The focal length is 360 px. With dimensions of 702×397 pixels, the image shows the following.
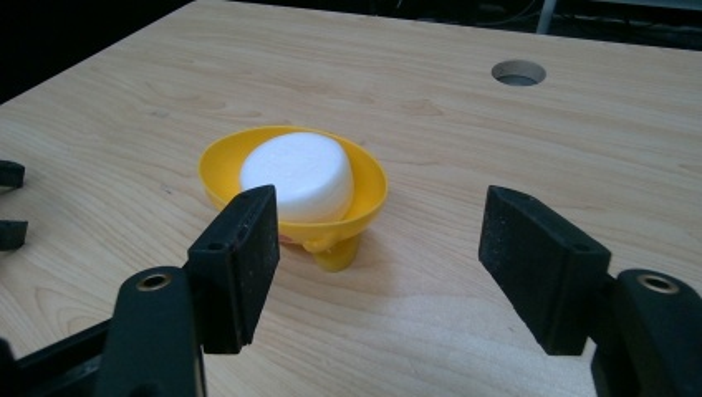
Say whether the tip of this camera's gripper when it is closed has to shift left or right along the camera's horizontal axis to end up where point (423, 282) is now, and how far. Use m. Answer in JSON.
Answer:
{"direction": "right", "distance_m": 0.035}

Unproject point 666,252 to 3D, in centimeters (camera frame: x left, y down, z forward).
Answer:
(-18.6, 3.2, 21.0)

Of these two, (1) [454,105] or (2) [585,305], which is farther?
(1) [454,105]

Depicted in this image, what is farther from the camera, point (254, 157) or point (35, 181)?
point (35, 181)

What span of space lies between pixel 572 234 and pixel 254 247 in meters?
0.069

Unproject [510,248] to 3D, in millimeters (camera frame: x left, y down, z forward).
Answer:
(-40, 13, 89)

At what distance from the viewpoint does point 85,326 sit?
225 mm

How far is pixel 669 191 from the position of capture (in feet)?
0.783

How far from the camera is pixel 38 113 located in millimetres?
419

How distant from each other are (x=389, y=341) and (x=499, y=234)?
124mm

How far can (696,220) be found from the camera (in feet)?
0.727

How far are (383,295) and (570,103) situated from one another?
242mm

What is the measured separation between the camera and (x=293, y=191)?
192mm

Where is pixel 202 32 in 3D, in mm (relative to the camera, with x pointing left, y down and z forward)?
(212, -239, 514)

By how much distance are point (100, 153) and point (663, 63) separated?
0.544 meters

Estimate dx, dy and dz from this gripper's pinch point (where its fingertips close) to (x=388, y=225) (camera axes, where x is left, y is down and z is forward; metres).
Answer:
(-0.017, 0.012, 0.136)

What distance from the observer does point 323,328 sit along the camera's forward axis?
0.205m

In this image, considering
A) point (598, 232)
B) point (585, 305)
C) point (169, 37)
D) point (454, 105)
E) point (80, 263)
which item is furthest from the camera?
point (169, 37)

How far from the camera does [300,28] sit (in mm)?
479

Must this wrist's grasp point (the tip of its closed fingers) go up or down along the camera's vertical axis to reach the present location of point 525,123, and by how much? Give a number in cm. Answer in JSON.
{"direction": "up", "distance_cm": 7.0}

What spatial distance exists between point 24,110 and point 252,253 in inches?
20.51

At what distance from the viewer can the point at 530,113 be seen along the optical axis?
30.9 centimetres

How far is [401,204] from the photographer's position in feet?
0.851

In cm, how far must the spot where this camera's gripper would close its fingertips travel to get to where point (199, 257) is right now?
5.7

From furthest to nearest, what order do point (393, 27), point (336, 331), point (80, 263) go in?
point (393, 27), point (80, 263), point (336, 331)

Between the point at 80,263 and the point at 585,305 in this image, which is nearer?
the point at 585,305

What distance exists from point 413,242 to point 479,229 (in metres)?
0.045
